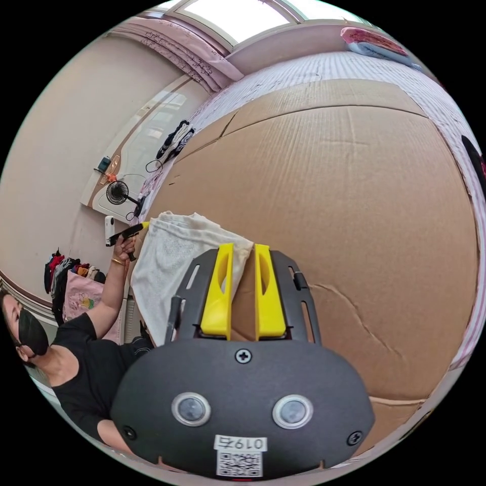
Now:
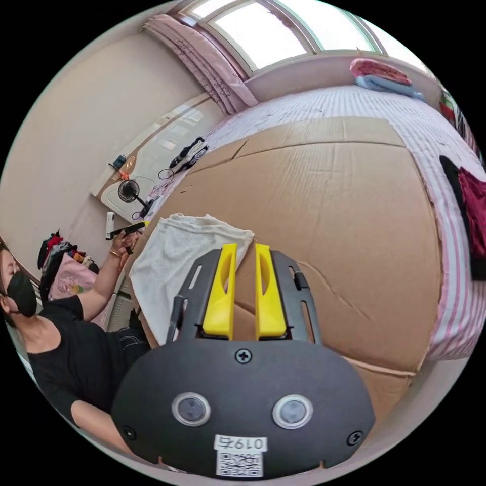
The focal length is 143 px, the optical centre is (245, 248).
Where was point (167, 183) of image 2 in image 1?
[156, 175]
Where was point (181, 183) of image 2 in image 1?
[170, 174]
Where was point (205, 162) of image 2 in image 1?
[192, 146]
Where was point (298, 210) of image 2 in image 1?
[316, 202]
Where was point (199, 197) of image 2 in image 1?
[187, 188]
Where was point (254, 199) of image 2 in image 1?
[251, 187]
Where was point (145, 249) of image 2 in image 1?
[140, 257]
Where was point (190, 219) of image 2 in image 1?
[178, 219]
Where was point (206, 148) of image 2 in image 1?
[192, 131]
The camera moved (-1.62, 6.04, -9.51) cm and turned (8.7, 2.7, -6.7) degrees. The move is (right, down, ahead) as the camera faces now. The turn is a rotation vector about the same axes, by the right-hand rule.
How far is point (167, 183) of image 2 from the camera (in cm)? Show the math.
Same point in image 1: (156, 175)
Lens distortion: too large to triangulate
Depth by eye ≈ 136.7 cm
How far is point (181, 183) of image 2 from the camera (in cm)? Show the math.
Same point in image 1: (170, 174)
Lens distortion: too large to triangulate
Depth by eye ≈ 100.1 cm
